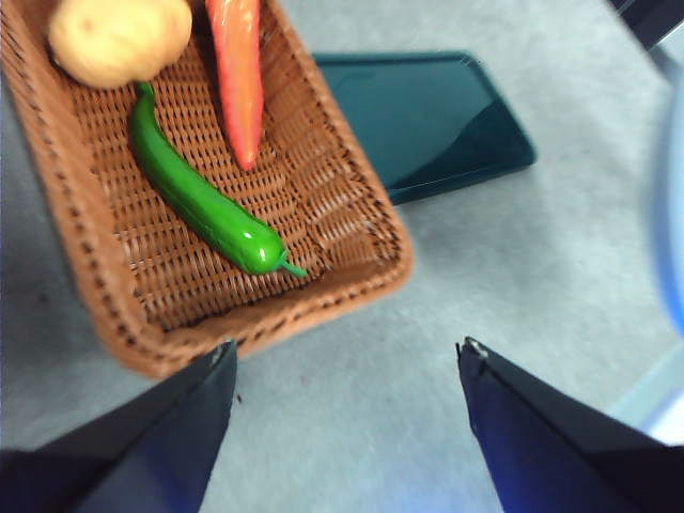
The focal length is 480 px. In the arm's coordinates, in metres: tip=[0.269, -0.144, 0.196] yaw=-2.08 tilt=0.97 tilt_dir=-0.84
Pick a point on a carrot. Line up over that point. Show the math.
Carrot: at (241, 75)
Where the gripper would land: (213, 456)
Error right in the image: about -0.026 m (measured in the arm's xy plane; from this camera angle, the point appears right of the landing spot)
Error up in the image: about 0.241 m
Image right, in the arm's axes = (cos(yaw), sin(yaw)) = (cos(-2.08), sin(-2.08)) = (-0.487, -0.873)
Image up, in the arm's axes = (-sin(yaw), cos(yaw)) = (0.873, -0.487)
Move = error right * image right + error up * image up = -0.026 * (-0.487, -0.873) + 0.241 * (0.873, -0.487) = (0.223, -0.095) m
Goal = tip + move = (0.269, -0.144) + (0.223, -0.095) = (0.492, -0.239) m
Distance to move = sqrt(0.223^2 + (-0.095)^2) = 0.242 m
Already lined up (within 0.02 m)? 0.242 >= 0.02, so no
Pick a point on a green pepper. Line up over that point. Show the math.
Green pepper: at (204, 204)
Where the gripper would land: (213, 456)
Error right in the image: about -0.033 m
Error up in the image: about 0.135 m
Image right, in the arm's axes = (cos(yaw), sin(yaw)) = (cos(-2.08), sin(-2.08)) = (-0.487, -0.873)
Image up, in the arm's axes = (-sin(yaw), cos(yaw)) = (0.873, -0.487)
Move = error right * image right + error up * image up = -0.033 * (-0.487, -0.873) + 0.135 * (0.873, -0.487) = (0.134, -0.037) m
Goal = tip + move = (0.269, -0.144) + (0.134, -0.037) = (0.403, -0.181) m
Distance to move = sqrt(0.134^2 + (-0.037)^2) = 0.139 m
Already lined up (within 0.02 m)? 0.139 >= 0.02, so no
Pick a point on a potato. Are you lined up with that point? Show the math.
Potato: at (119, 36)
Where the gripper would land: (213, 456)
Error right in the image: about -0.101 m
Error up in the image: about 0.223 m
Image right, in the arm's axes = (cos(yaw), sin(yaw)) = (cos(-2.08), sin(-2.08)) = (-0.487, -0.873)
Image up, in the arm's axes = (-sin(yaw), cos(yaw)) = (0.873, -0.487)
Move = error right * image right + error up * image up = -0.101 * (-0.487, -0.873) + 0.223 * (0.873, -0.487) = (0.244, -0.020) m
Goal = tip + move = (0.269, -0.144) + (0.244, -0.020) = (0.513, -0.164) m
Distance to move = sqrt(0.244^2 + (-0.020)^2) = 0.245 m
Lined up (within 0.02 m)? 0.245 >= 0.02, so no
